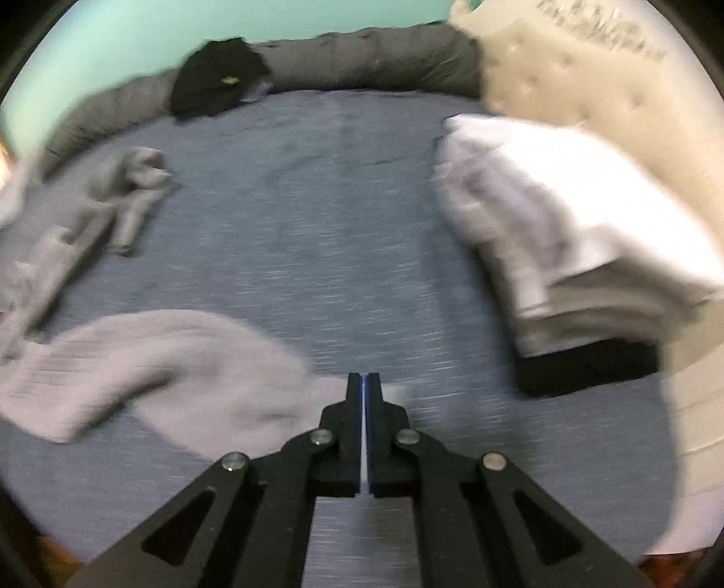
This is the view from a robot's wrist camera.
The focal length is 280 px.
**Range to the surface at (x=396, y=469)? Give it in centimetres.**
6.8cm, roughly.

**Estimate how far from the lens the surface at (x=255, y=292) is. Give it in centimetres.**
I'd say 27.4cm.

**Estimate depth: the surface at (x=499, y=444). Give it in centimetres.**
Looks like 19.8cm.

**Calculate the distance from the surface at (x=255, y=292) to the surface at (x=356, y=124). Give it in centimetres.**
About 44.3cm.

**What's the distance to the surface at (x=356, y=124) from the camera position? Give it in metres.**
Looks like 0.495m.

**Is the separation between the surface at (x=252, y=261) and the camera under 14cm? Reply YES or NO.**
NO

